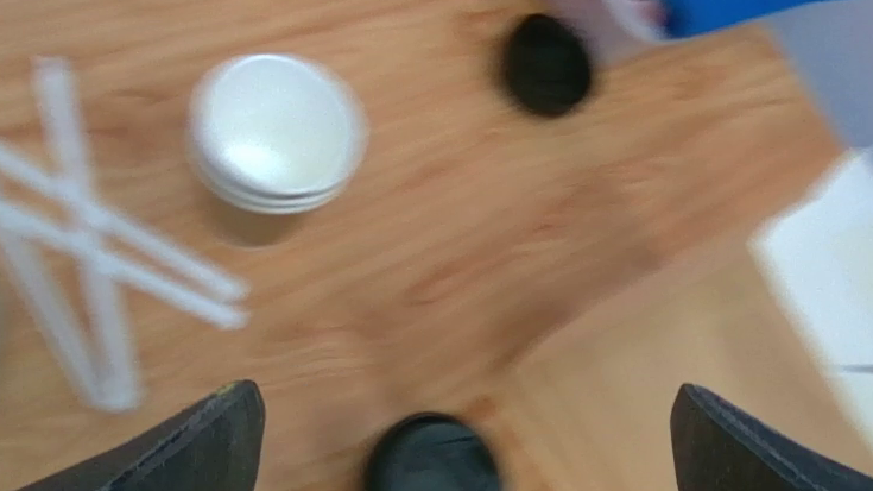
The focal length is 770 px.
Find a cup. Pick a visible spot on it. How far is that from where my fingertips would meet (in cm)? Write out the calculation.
Where the fingertips would meet: at (466, 407), depth ≈ 14.9 cm
Cup: at (277, 118), depth ≈ 43.3 cm
Ahead = object depth − fingertip depth = 43.3 − 14.9 = 28.4 cm
Right of the fingertips ≈ -10.8 cm
Down from the fingertips ≈ -12.6 cm
Straight-line distance = √(ahead² + right² + down²) = √(28.4² + (-10.8)² + (-12.6)²) = 32.9 cm
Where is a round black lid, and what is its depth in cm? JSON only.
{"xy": [430, 471], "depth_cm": 41.7}
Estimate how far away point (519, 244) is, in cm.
61.6
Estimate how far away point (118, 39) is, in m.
0.535
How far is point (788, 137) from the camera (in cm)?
79.6
